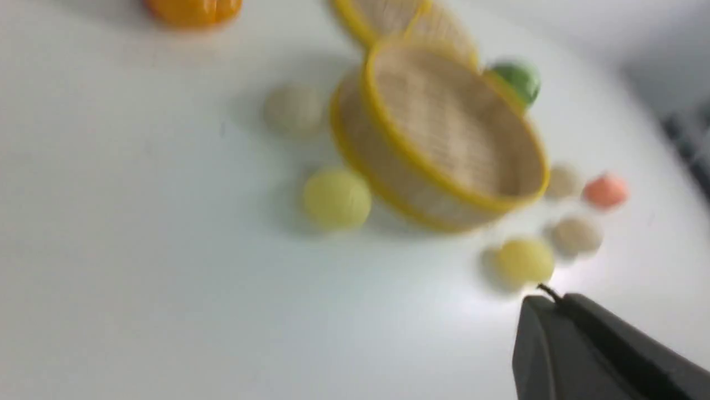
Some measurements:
Need depth of the point at (312, 204) from the camera. Tell me briefly. -> Along the camera's viewing axis, the point at (312, 204) is 15.0 inches out.
Need depth of the point at (44, 41) from the camera. Tell me briefly. -> Along the camera's viewing axis, the point at (44, 41) is 14.5 inches out.
Need depth of the point at (385, 333) from the camera. Tell me briefly. -> Along the camera's viewing axis, the point at (385, 333) is 15.0 inches out.
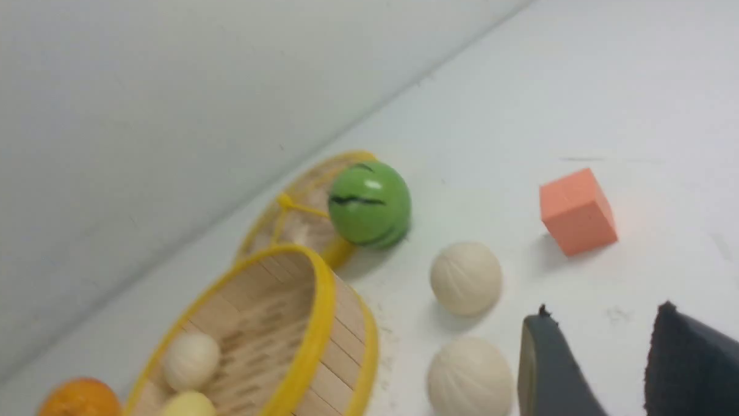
Need depth of the point at (646, 80) from the camera. Tell me briefly. -> Along the camera's viewing axis, the point at (646, 80) is 17.3 inches out.
Need depth of the point at (419, 54) from the camera. Tell me briefly. -> Along the camera's viewing axis, the point at (419, 54) is 32.2 inches out.
Need depth of the point at (727, 395) from the camera. Tell me briefly. -> Along the camera's viewing axis, the point at (727, 395) is 3.2 inches out.
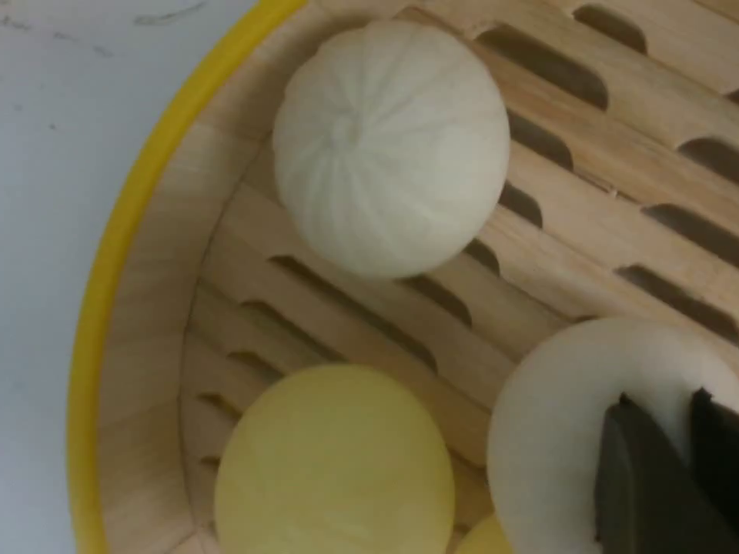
Need depth of the point at (162, 103) from the camera. Tell me briefly. -> Along the camera's viewing axis, the point at (162, 103) is 8.8 inches out.
Need depth of the point at (493, 298) from the camera. Tell me briefly. -> Along the camera's viewing axis, the point at (493, 298) is 6.4 inches out.
Need depth of the point at (713, 395) from the camera. Tell me briefly. -> Along the camera's viewing axis, the point at (713, 395) is 4.4 inches out.
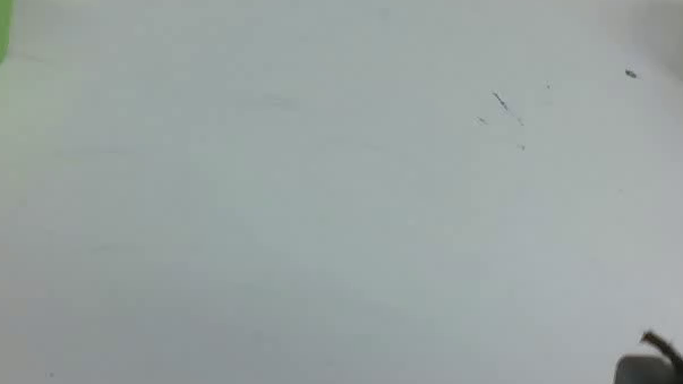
Need depth of the point at (579, 69) from the camera. Tell me briefly. -> Along the camera's viewing axis, the point at (579, 69) is 13.5 inches out.
Need depth of the point at (292, 70) from the camera. Tell me briefly. -> Along the camera's viewing axis, the point at (292, 70) is 11.6 inches out.
Need depth of the point at (634, 23) from the camera. Tell me briefly. -> Along the camera's viewing axis, the point at (634, 23) is 14.7 inches out.
